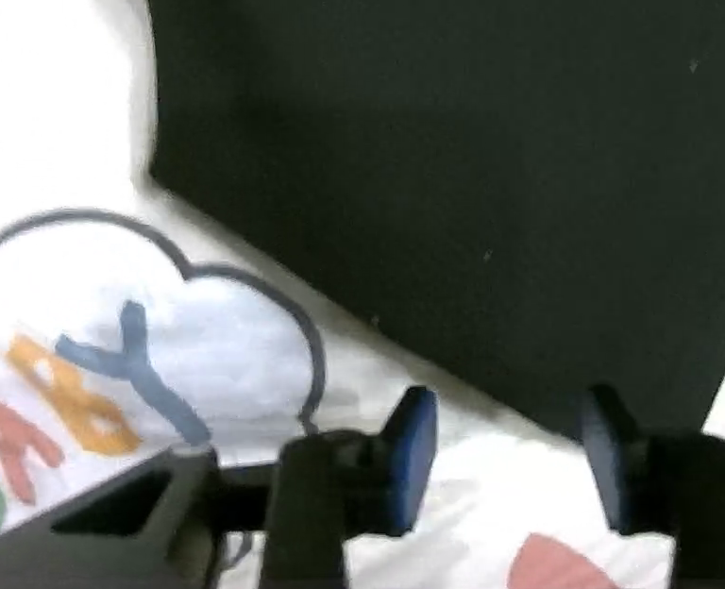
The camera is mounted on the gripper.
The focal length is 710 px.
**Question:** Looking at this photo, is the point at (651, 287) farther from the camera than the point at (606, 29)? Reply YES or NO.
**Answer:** YES.

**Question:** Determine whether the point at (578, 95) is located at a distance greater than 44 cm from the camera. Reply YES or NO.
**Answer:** NO.

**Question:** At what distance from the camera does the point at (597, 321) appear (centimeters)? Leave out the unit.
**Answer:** 22.2

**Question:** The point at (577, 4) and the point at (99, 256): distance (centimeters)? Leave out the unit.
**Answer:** 15.9

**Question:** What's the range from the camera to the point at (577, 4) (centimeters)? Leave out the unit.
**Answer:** 19.0

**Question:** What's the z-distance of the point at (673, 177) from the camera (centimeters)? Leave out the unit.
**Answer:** 21.3

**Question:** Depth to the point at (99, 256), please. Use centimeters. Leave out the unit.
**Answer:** 19.5

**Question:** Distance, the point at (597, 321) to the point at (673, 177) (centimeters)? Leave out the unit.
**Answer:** 5.5

